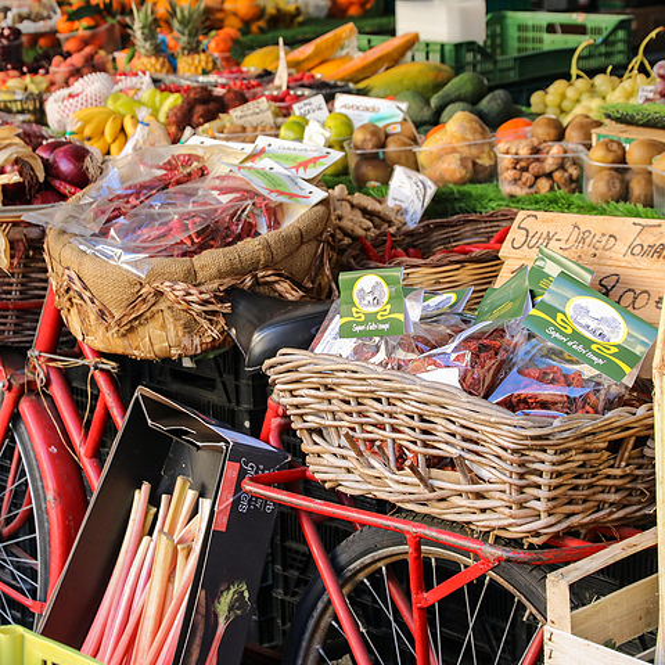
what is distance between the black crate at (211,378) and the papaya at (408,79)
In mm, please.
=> 1193 mm
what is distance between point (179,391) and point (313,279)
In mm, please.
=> 246 mm
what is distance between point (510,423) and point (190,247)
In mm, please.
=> 501 mm
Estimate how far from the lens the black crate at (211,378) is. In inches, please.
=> 65.5 in
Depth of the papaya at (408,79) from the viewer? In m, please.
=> 2.649 m
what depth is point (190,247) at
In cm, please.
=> 154.4 cm
